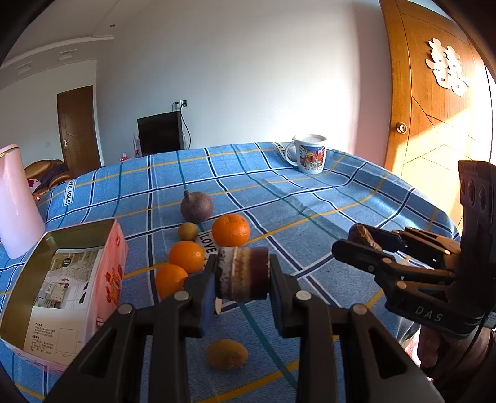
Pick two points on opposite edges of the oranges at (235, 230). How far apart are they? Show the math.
Real size ≈ 4.7 cm
Edge pixels: (211, 230), (250, 230)
Size in pixels = 250 − 211 = 39 px
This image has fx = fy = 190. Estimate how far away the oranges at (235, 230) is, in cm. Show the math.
Distance = focal length × real size / size in pixels = 190 × 4.7 / 39 = 22.9 cm
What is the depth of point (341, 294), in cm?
16.4
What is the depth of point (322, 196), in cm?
36.4
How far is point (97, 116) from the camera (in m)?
2.831
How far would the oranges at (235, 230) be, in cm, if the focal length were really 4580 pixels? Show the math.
Distance = focal length × real size / size in pixels = 4580 × 4.7 / 39 = 551.9 cm
